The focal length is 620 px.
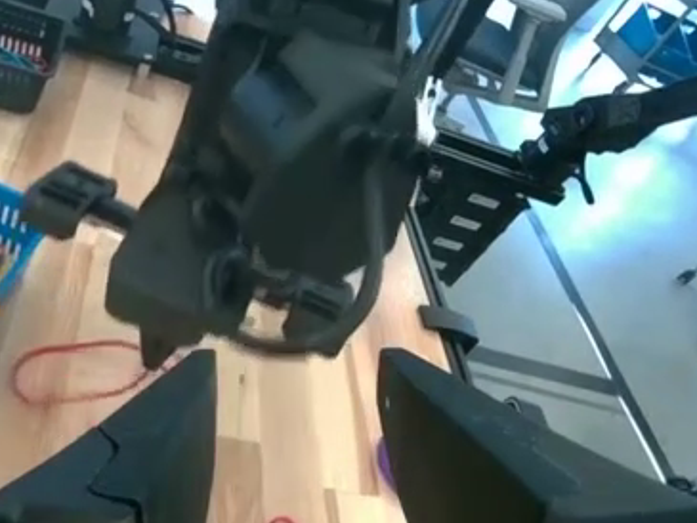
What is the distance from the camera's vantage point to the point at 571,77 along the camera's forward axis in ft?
12.898

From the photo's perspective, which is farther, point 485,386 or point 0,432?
point 485,386

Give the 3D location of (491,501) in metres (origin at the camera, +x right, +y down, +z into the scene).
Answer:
(0.015, 0.026, 0.071)

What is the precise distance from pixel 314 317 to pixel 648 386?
2.296 meters

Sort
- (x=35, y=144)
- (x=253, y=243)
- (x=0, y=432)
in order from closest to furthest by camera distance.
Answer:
1. (x=253, y=243)
2. (x=0, y=432)
3. (x=35, y=144)

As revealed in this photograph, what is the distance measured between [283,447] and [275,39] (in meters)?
0.282

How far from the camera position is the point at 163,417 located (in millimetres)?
73

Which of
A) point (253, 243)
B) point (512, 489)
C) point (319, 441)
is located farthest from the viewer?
point (319, 441)

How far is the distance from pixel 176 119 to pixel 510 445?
61.6cm

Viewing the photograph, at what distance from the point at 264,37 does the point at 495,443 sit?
0.202 meters

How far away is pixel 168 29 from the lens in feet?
2.253

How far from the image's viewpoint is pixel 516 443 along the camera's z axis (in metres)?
0.074

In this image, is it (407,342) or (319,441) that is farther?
(407,342)

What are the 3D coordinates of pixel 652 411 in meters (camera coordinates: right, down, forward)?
(0.989, 0.497, 2.221)

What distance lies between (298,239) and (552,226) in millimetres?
2812

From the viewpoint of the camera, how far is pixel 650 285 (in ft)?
9.500

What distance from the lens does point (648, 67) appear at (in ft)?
13.352

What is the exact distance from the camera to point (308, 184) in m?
0.211

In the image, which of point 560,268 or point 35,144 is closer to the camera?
point 35,144

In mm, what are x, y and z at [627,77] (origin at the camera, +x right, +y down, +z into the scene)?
(1691, -1139, 4129)

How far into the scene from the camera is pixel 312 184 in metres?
0.211

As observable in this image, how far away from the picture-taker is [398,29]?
10.10 inches

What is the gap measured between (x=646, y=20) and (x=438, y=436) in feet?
15.189
